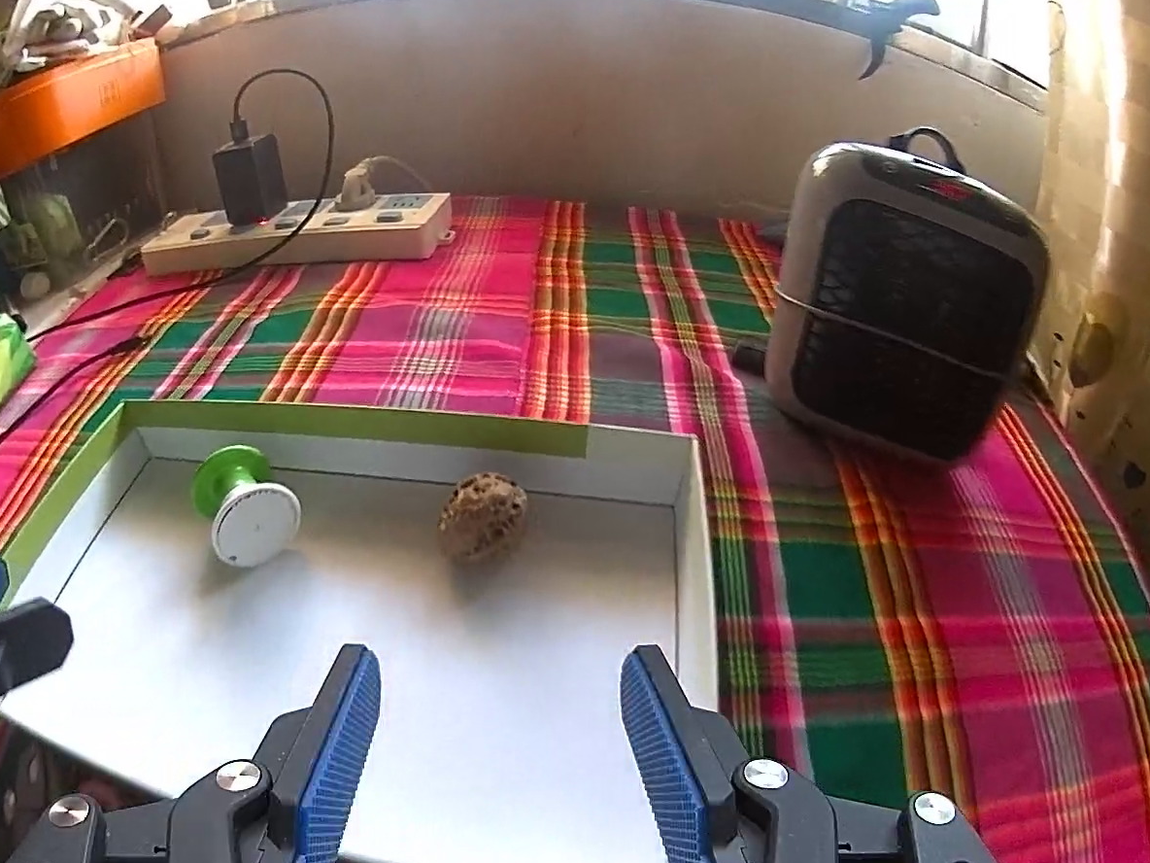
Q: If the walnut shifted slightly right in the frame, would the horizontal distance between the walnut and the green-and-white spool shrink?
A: No.
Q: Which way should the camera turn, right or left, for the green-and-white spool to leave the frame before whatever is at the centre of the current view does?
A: Right.
